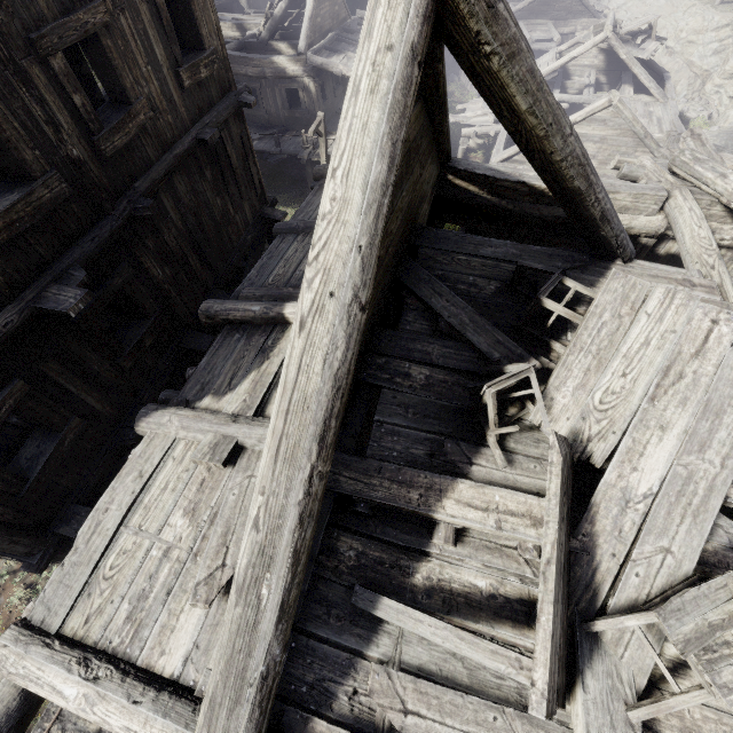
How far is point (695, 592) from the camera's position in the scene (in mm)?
2459

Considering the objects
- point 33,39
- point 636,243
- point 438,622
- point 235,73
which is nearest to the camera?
point 438,622

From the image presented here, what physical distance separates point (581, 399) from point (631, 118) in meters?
18.7

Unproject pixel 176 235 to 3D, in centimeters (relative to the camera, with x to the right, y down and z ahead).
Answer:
(-373, -258, 721)

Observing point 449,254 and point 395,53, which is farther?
point 449,254

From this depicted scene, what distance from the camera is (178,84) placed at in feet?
21.7

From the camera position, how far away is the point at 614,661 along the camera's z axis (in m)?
2.70

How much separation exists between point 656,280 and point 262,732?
6.32 m

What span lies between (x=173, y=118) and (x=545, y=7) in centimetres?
3518

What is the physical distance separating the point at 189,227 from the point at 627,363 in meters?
7.86

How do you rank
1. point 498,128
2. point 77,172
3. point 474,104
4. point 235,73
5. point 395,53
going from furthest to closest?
1. point 474,104
2. point 498,128
3. point 235,73
4. point 77,172
5. point 395,53

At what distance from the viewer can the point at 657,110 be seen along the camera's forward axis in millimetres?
21188

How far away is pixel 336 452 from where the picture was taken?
3.54 meters

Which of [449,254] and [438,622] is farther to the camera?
[449,254]

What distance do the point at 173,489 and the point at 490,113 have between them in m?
26.5

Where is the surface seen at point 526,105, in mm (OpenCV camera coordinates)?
(1354, -2208, 3105)

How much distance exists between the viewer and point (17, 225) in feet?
15.0

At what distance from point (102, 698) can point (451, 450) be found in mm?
3343

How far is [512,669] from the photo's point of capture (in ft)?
7.75

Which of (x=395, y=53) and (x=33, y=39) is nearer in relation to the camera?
(x=395, y=53)

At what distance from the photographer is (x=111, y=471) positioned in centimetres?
716

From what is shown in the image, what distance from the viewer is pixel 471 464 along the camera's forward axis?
3.49 metres

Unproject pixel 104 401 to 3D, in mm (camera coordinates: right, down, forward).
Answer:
(-4563, 609, 6391)
